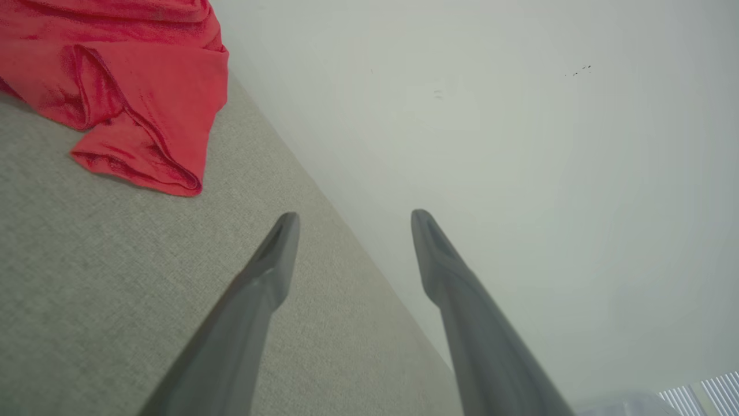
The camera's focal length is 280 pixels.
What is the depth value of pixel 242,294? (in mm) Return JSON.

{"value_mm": 71}

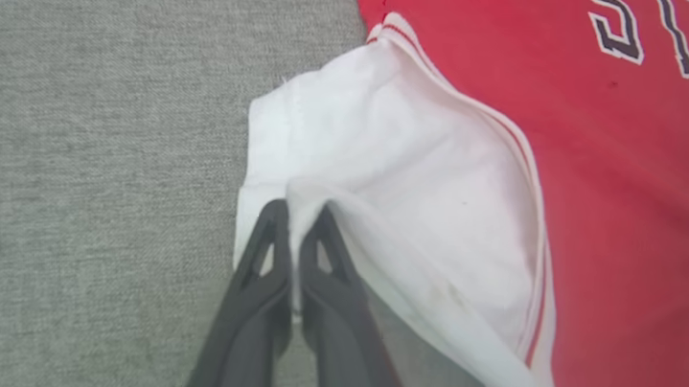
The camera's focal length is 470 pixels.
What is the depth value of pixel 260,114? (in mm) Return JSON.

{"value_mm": 153}

